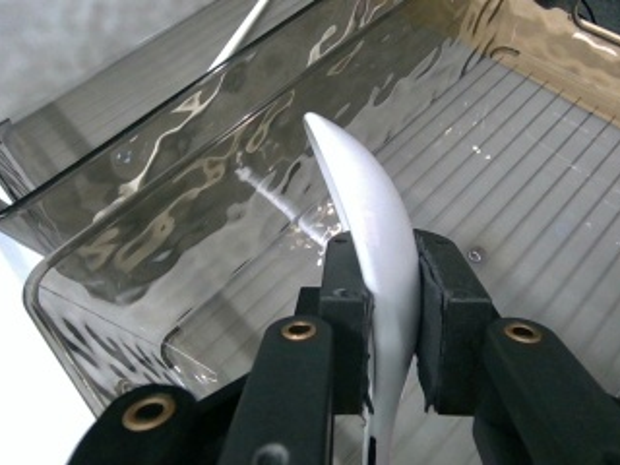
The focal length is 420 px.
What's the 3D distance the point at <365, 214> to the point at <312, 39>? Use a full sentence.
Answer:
The segment joining the point at <365, 214> and the point at <312, 39> has a length of 11.3 cm.
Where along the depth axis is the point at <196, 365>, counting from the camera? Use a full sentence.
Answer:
The point at <196, 365> has a depth from the camera of 18.2 cm.
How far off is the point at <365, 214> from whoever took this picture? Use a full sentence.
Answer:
Looking through the camera, the point at <365, 214> is about 9.0 cm away.
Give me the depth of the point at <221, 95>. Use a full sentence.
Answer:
In this image, the depth of the point at <221, 95> is roughly 16.0 cm.
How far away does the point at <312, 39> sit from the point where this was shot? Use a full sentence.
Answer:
The estimated depth of the point at <312, 39> from the camera is 17.4 cm.
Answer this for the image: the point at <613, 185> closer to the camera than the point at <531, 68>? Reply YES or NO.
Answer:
YES
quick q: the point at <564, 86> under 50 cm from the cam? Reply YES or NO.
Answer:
YES
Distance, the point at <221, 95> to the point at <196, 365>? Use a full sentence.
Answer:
The estimated distance from the point at <196, 365> to the point at <221, 95> is 11.0 cm.
